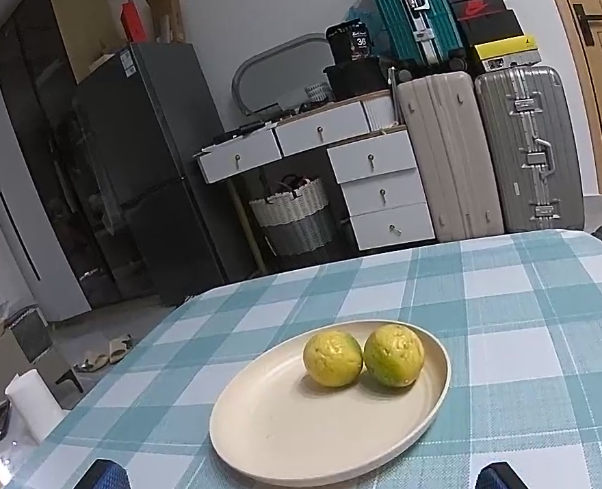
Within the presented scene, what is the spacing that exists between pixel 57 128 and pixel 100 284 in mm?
1167

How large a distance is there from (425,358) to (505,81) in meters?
1.484

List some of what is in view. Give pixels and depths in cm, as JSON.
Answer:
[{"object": "cream oval plate", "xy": [283, 440], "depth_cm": 30.0}]

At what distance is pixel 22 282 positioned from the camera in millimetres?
3088

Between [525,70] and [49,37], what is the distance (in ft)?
8.745

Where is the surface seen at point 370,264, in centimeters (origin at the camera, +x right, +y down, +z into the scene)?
(10.3, 2.8, 62.0)

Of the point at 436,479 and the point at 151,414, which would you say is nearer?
the point at 436,479

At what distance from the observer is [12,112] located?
98.44 inches

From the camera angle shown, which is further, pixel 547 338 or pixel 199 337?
pixel 199 337

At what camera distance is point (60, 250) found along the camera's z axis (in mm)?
2809

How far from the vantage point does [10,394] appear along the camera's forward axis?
55.2cm

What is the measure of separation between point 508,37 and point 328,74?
0.802 metres

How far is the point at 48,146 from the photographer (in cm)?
249.8

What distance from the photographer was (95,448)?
37.2 cm

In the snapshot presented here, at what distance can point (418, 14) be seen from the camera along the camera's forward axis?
149.6cm

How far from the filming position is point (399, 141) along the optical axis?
167.3 cm

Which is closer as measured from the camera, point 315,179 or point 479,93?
point 479,93

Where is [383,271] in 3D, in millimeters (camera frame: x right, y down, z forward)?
(114, 36, 579)
